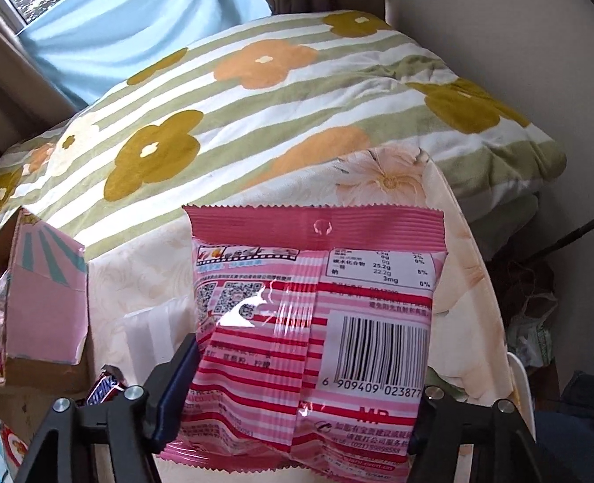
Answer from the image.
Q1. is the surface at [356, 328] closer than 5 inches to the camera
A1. yes

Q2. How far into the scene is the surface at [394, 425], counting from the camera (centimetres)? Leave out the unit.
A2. 5.8

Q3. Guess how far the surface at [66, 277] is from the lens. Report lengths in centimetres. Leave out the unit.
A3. 19.5

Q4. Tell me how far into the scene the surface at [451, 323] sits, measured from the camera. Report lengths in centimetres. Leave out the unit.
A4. 16.5

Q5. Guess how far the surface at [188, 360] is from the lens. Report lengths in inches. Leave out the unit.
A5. 3.1

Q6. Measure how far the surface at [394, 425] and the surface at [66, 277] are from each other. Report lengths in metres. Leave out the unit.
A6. 0.294

